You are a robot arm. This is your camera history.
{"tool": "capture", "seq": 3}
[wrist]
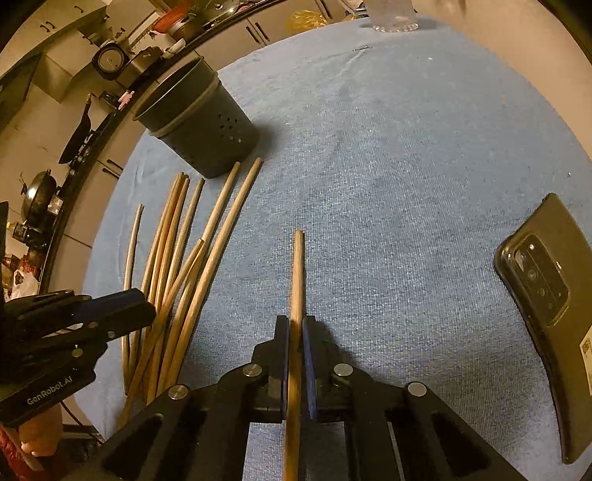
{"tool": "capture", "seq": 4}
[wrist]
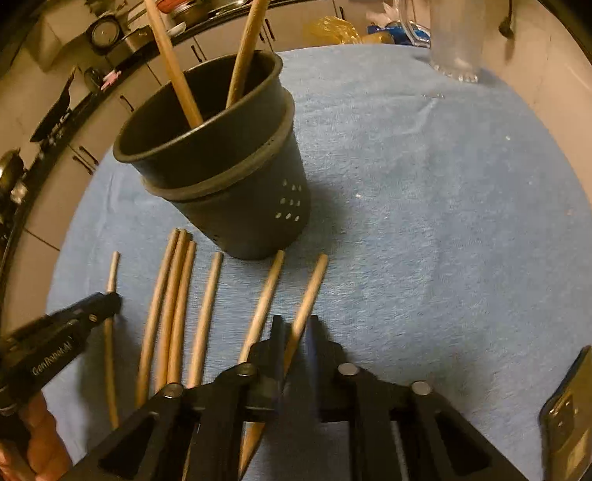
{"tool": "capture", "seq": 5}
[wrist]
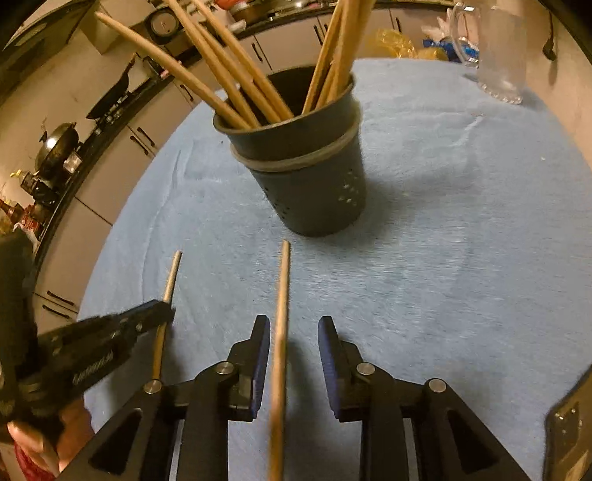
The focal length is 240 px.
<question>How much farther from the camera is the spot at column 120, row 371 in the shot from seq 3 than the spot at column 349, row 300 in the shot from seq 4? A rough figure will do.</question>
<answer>5 centimetres</answer>
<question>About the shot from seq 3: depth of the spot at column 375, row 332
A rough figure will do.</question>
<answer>~11 centimetres</answer>
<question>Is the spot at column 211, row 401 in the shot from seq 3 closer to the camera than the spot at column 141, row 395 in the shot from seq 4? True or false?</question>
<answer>true</answer>
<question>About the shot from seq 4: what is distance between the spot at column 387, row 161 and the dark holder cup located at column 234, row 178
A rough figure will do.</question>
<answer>~13 centimetres</answer>
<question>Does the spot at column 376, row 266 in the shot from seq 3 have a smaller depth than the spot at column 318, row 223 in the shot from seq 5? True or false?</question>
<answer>true</answer>
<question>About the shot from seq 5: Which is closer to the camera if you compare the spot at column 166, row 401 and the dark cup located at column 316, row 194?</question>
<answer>the spot at column 166, row 401</answer>
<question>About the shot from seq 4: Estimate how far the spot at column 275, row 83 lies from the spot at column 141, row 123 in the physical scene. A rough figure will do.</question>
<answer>~7 centimetres</answer>
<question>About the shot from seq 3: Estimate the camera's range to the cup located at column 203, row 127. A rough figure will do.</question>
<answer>~17 centimetres</answer>
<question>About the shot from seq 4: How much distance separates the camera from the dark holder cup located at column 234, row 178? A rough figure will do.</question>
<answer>~8 centimetres</answer>
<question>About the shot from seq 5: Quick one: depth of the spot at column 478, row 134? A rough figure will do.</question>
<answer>~18 centimetres</answer>
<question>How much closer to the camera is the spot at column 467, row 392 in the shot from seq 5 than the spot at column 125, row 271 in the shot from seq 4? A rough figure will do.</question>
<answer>8 centimetres</answer>
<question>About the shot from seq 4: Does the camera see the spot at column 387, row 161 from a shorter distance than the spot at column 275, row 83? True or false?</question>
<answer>false</answer>
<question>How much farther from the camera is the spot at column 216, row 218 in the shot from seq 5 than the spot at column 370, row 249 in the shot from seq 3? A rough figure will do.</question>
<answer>10 centimetres</answer>
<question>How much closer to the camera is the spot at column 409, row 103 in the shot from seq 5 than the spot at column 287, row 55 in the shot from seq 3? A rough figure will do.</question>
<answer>8 centimetres</answer>
